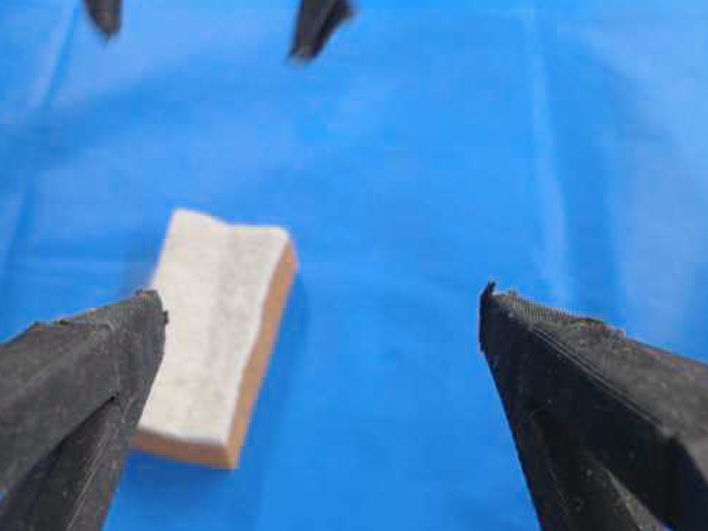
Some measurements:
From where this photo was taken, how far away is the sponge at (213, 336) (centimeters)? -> 37.4 cm
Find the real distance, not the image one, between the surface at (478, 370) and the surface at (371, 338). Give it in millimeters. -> 48 mm
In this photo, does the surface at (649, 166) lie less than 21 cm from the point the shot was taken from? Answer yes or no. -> no
